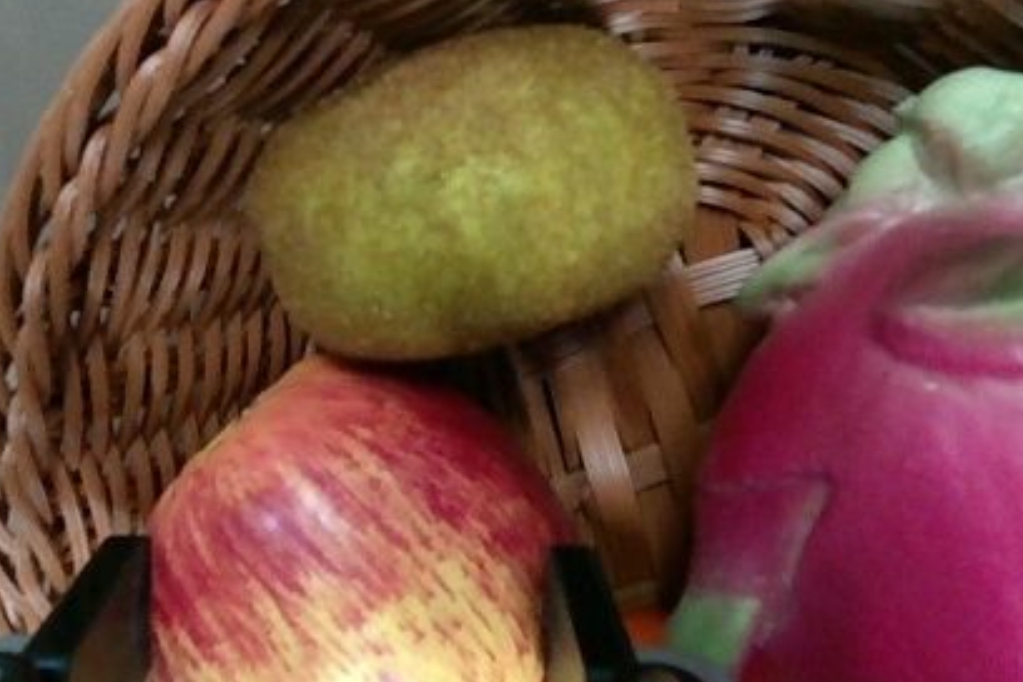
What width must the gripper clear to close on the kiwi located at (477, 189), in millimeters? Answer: about 45 mm
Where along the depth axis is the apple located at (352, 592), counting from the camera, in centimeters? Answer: about 13.5 cm
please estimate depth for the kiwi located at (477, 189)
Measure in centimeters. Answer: about 13.3 cm
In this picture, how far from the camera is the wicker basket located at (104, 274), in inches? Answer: about 6.3 in
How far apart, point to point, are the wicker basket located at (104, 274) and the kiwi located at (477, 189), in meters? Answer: about 0.066 m
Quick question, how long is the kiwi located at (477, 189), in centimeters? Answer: about 6.6 cm
